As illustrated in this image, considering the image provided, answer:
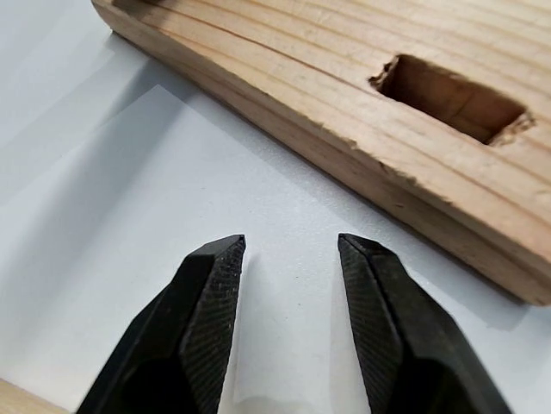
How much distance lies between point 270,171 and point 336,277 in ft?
0.192

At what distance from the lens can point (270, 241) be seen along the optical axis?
0.377 ft

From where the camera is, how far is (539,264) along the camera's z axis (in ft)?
0.223

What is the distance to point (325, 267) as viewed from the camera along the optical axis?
10.6cm

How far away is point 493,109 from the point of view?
0.281ft

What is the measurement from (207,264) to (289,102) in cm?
6.7

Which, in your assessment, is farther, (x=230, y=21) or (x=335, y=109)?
(x=230, y=21)

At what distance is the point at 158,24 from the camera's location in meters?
0.131

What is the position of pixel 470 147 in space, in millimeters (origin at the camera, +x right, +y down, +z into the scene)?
(55, -22, 77)

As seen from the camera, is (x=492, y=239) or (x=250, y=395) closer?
(x=492, y=239)

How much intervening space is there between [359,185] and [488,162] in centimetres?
4.3

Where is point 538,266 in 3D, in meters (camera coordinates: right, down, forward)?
(0.068, 0.011, 0.069)

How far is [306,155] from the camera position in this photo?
0.395ft

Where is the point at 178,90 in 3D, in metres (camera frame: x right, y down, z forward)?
(-0.062, -0.079, 0.155)

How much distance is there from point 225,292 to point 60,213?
0.129 m

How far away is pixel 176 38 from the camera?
125 mm

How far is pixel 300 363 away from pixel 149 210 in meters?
0.102

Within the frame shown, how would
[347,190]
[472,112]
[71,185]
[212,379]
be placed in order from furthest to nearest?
1. [71,185]
2. [347,190]
3. [472,112]
4. [212,379]

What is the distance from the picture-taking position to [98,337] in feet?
0.379

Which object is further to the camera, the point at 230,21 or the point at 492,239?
the point at 230,21

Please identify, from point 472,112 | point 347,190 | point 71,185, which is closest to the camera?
point 472,112

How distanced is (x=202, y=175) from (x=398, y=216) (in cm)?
9.4

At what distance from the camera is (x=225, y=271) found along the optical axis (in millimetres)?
78
